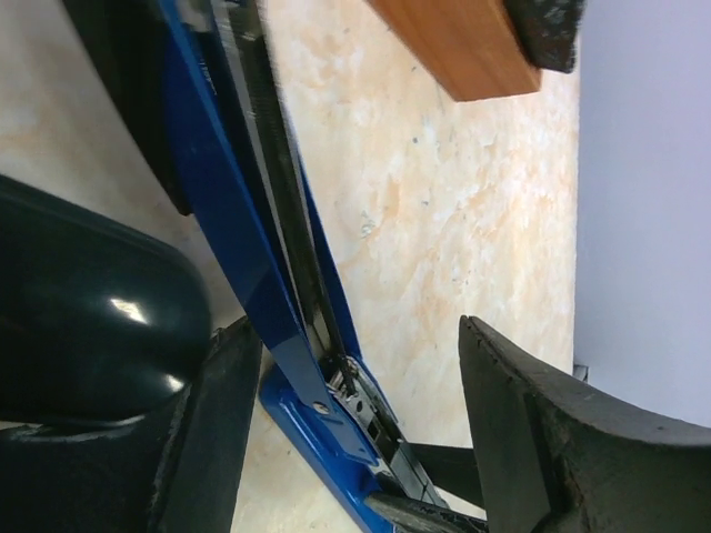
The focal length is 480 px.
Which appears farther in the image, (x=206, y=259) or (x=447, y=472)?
(x=447, y=472)

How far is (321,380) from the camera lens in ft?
0.481

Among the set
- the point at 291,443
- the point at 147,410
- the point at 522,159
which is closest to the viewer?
the point at 147,410

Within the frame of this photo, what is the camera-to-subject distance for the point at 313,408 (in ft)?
0.544

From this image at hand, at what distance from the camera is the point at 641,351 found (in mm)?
634

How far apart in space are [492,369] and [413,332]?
14.8 cm

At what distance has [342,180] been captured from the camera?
0.199 m

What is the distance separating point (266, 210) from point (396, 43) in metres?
0.161

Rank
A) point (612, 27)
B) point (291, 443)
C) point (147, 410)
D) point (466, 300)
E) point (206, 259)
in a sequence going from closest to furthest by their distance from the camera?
1. point (147, 410)
2. point (206, 259)
3. point (291, 443)
4. point (466, 300)
5. point (612, 27)

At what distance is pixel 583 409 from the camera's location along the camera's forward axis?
0.077 meters

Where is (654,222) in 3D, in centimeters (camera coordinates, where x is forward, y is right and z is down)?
(59.2, 37.4, -5.5)

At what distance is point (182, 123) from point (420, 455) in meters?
0.167

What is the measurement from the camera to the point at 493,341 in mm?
117

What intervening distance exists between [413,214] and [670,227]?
48.8cm

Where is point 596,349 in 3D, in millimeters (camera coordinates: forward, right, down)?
(669, 339, 117)

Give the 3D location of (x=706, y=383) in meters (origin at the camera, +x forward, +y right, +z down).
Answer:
(0.597, 0.444, 0.148)

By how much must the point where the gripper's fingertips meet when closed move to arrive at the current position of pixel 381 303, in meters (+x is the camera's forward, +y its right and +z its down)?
(0.082, 0.011, -0.001)

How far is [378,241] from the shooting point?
225 millimetres

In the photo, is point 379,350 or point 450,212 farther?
point 450,212

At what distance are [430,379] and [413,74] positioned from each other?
0.167m

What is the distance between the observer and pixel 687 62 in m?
0.541

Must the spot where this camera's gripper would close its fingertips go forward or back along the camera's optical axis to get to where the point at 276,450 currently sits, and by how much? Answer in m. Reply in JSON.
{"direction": "forward", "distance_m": 0.028}

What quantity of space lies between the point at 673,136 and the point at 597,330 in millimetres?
268

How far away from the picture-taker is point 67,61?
11.1 centimetres

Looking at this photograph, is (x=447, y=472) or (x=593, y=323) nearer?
(x=447, y=472)

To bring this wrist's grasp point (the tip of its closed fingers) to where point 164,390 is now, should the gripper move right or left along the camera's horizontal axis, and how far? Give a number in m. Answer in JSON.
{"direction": "left", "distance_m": 0.035}

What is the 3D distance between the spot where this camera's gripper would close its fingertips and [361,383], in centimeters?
2.6
